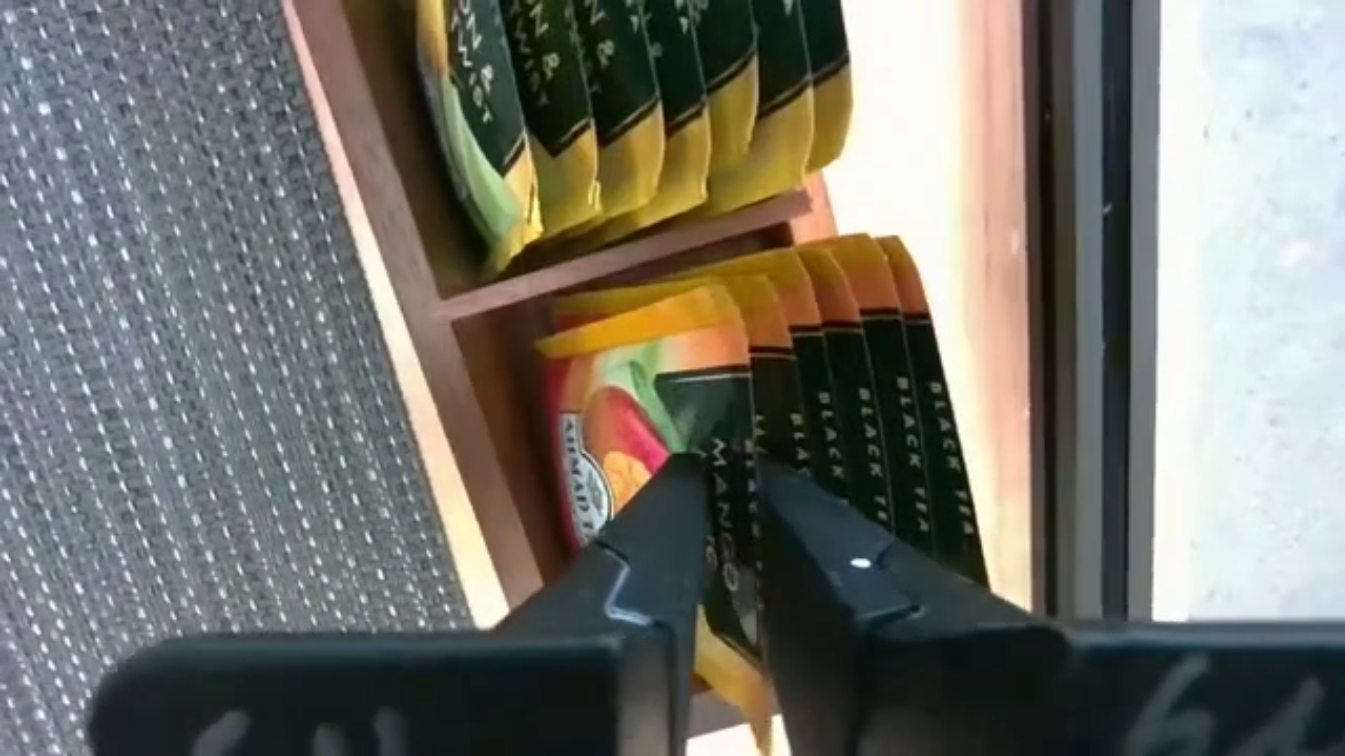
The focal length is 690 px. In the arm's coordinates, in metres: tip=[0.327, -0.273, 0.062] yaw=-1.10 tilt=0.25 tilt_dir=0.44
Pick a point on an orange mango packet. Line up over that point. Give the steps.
Orange mango packet: at (629, 454)
Where the gripper would land: (709, 419)
Error right in the picture ≈ -0.017 m
Error up in the picture ≈ 0.005 m, ignoring height (the point only appears below the landing spot because of the viewpoint)
Picture right, in the arm's axes = (cos(yaw), sin(yaw)) = (cos(-1.10), sin(-1.10)) = (0.454, -0.891)
Picture up, in the arm's axes = (-sin(yaw), cos(yaw)) = (0.891, 0.454)
Move = error right × picture right + error up × picture up = -0.017 × (0.454, -0.891) + 0.005 × (0.891, 0.454) = (-0.003, 0.017) m
Target = tip + move = (0.327, -0.273) + (-0.003, 0.017) = (0.324, -0.256) m
Length of the move = √((-0.003)² + 0.017²) = 0.017 m
Lined up before the move (within 0.02 m)? 0.017 < 0.02, so yes
